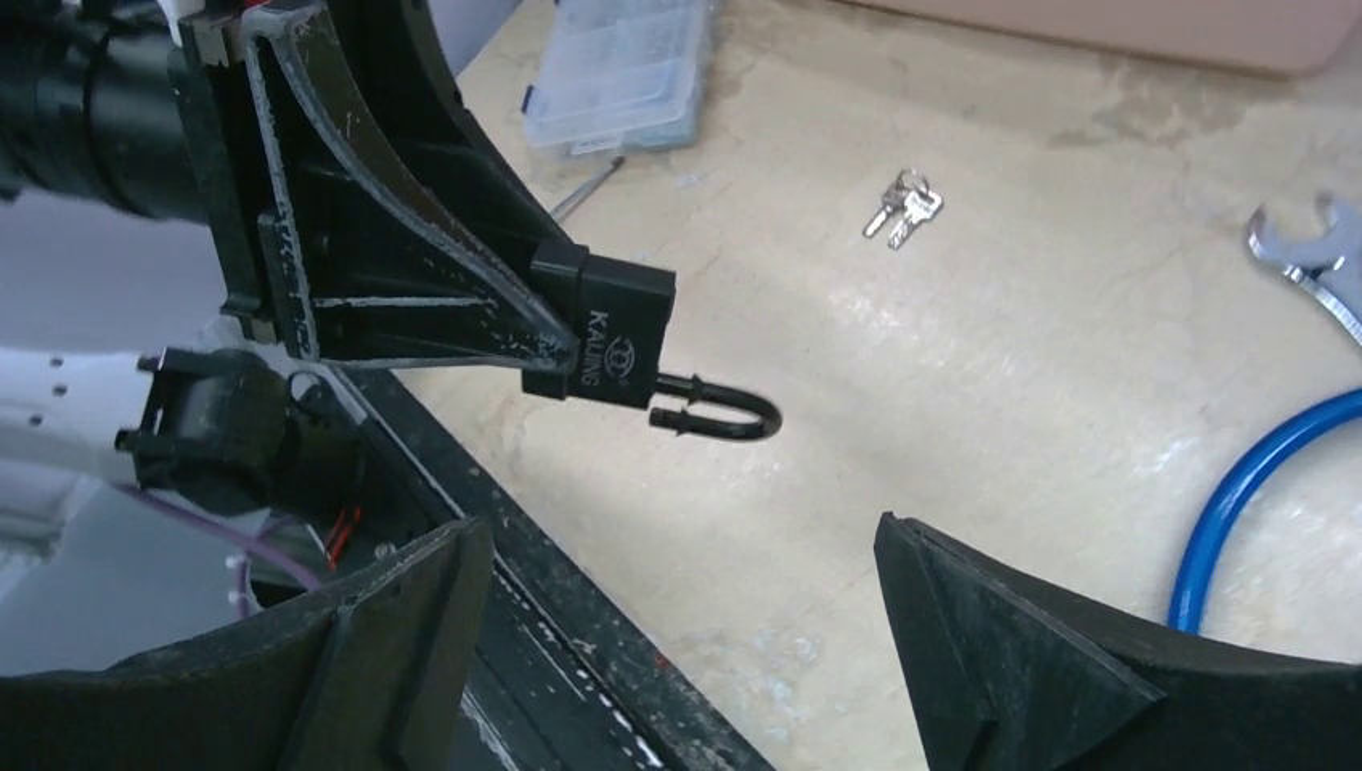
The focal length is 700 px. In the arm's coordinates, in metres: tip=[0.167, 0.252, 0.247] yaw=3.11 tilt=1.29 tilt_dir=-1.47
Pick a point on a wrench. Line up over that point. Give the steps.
Wrench: at (1321, 264)
Spot straight below the gripper: (878, 639)
Gap right in the picture ≈ 0.221 m
Gap up in the picture ≈ 0.153 m
Picture right, in the arm's axes = (cos(yaw), sin(yaw)) = (cos(3.11), sin(3.11)) = (-1.000, 0.032)
Picture up, in the arm's axes = (-sin(yaw), cos(yaw)) = (-0.032, -1.000)
Move = gap right · picture right + gap up · picture up = 0.221 · (-1.000, 0.032) + 0.153 · (-0.032, -1.000) = (-0.226, -0.146) m
New position = tip + move = (0.167, 0.252) + (-0.226, -0.146) = (-0.059, 0.106) m
Length of the move = √((-0.226)² + (-0.146)²) = 0.269 m
Lined up to begin with (within 0.02 m)? 0.269 ≥ 0.02, so no
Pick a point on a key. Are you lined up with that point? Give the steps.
Key: at (924, 201)
Spot straight below the gripper: (878, 639)
Gap right in the picture ≈ 0.056 m
Gap up in the picture ≈ 0.247 m
Picture right, in the arm's axes = (cos(yaw), sin(yaw)) = (cos(3.11), sin(3.11)) = (-1.000, 0.032)
Picture up, in the arm's axes = (-sin(yaw), cos(yaw)) = (-0.032, -1.000)
Move = gap right · picture right + gap up · picture up = 0.056 · (-1.000, 0.032) + 0.247 · (-0.032, -1.000) = (-0.064, -0.245) m
New position = tip + move = (0.167, 0.252) + (-0.064, -0.245) = (0.103, 0.007) m
Length of the move = √((-0.064)² + (-0.245)²) = 0.253 m
Lined up (within 0.02 m)? 0.253 ≥ 0.02, so no
